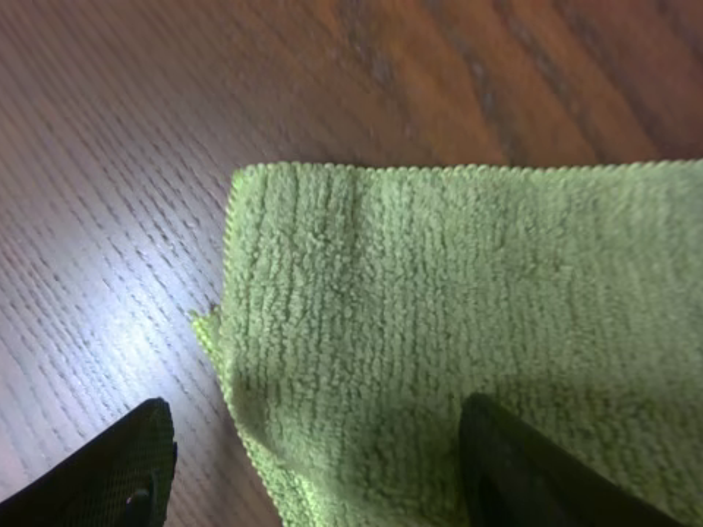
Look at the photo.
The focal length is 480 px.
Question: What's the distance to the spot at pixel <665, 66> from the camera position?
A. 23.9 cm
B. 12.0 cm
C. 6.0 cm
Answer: B.

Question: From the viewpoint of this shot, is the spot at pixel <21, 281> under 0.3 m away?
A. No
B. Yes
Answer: B.

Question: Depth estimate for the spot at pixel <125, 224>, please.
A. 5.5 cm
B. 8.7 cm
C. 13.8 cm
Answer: C.

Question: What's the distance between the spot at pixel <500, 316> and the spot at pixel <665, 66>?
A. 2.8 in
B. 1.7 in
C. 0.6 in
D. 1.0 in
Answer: A.

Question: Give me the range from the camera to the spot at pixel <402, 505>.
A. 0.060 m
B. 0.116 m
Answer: B.

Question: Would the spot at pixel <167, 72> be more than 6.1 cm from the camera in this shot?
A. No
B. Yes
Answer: B.

